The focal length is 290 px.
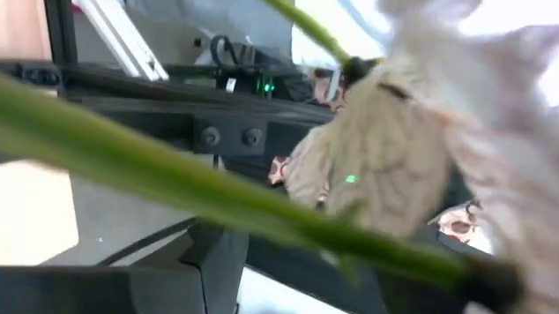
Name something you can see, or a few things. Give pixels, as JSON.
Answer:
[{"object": "green stem", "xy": [175, 188]}]

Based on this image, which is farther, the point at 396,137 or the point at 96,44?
the point at 96,44

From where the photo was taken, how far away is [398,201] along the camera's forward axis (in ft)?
0.231

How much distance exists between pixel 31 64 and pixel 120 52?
0.072 m

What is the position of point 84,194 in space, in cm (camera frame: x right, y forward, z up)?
(-21.7, 31.6, -4.2)

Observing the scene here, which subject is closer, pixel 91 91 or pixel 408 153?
pixel 408 153

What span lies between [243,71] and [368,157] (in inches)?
15.46

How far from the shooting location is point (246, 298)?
2.775 m

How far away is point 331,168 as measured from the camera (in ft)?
0.270

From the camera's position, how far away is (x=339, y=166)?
8.1 cm

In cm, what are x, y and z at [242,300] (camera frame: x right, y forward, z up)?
(-36.4, 281.5, -142.6)

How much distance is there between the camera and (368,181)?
75 mm

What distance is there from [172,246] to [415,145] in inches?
2.48

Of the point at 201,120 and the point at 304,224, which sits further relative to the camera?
the point at 201,120

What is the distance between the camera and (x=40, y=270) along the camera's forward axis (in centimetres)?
3.4

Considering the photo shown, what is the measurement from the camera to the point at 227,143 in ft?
0.459

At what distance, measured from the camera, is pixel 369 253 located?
0.067 m
